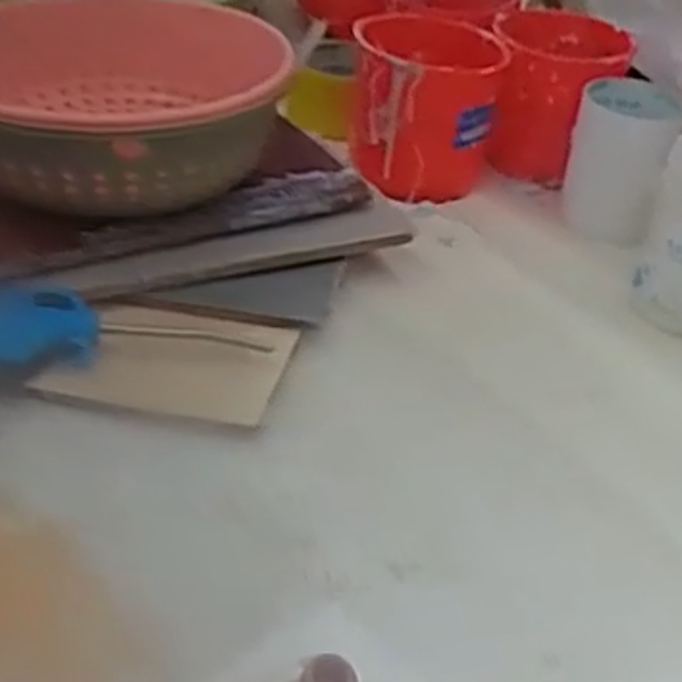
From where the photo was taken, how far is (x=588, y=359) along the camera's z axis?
0.729m

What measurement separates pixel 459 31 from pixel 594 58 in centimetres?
10.8

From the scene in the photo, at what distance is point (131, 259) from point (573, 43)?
0.433m

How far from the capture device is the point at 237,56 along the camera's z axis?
2.690 feet

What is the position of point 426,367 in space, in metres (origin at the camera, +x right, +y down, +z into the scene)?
(0.054, 0.016, 0.706)

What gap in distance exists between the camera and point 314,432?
0.630m

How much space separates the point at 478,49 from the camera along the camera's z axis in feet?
2.842

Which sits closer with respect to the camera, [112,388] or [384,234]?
[112,388]

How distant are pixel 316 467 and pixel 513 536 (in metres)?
0.112

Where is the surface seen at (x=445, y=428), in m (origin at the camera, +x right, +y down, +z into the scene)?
(0.062, 0.052, 0.659)

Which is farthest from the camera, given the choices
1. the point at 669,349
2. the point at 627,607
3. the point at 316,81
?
the point at 316,81

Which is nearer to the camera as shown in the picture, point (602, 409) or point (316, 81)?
point (602, 409)

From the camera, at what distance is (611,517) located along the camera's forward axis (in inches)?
24.09

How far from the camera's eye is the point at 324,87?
3.025 ft

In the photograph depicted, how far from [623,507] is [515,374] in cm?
12.8

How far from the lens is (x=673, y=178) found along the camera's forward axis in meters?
0.722

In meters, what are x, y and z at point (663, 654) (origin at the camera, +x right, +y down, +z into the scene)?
(0.155, 0.151, 0.524)

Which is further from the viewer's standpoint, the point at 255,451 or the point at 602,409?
the point at 602,409

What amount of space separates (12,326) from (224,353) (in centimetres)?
11.9

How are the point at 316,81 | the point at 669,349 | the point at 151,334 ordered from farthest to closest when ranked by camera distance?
the point at 316,81, the point at 669,349, the point at 151,334

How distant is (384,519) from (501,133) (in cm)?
43.1

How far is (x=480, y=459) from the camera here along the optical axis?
63.8 cm

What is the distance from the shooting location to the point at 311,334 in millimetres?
692
